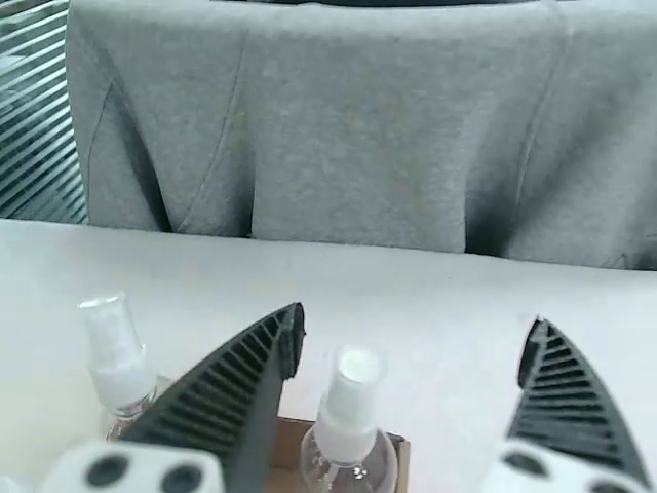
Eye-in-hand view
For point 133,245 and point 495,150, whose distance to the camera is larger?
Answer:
point 133,245
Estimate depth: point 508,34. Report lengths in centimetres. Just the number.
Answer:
34.1
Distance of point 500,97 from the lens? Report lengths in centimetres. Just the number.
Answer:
36.7
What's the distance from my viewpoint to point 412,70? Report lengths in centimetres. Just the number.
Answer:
36.0
